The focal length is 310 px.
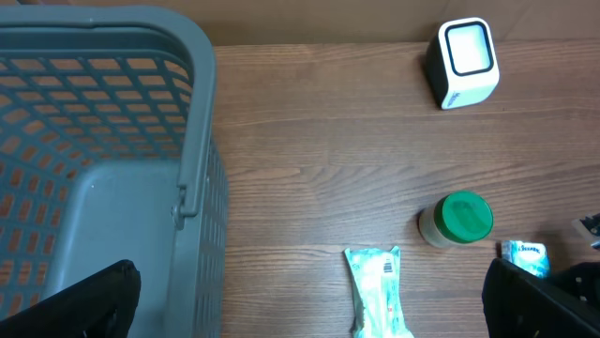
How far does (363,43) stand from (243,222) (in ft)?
1.319

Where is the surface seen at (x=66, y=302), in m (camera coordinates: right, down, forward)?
(-0.052, 0.030, 0.067)

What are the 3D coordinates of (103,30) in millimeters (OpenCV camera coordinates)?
(-162, -114, 247)

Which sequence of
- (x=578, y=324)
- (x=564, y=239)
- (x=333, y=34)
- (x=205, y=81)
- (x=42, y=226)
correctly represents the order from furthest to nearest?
1. (x=333, y=34)
2. (x=564, y=239)
3. (x=42, y=226)
4. (x=205, y=81)
5. (x=578, y=324)

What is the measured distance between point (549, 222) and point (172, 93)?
565 millimetres

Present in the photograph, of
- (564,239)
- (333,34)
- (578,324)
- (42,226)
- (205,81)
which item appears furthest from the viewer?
(333,34)

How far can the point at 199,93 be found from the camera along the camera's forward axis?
22.3 cm

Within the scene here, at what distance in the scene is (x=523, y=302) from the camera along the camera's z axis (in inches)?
3.04

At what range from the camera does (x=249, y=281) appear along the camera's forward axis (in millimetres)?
438

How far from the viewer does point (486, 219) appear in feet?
1.263

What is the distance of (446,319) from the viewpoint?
0.422 m

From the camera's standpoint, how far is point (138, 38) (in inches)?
10.03

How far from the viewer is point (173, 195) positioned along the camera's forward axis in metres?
0.471

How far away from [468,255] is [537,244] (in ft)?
0.308

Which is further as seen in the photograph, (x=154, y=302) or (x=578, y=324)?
(x=154, y=302)

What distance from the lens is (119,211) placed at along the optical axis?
46.3 centimetres

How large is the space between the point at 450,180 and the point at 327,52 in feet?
1.048

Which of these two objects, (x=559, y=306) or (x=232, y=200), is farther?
(x=232, y=200)

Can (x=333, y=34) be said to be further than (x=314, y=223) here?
Yes

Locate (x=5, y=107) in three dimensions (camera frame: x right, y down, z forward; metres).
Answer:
(-0.329, -0.069, 0.335)

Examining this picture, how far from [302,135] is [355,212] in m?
0.156

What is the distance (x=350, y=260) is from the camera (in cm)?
42.8

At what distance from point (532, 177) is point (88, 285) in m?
0.601
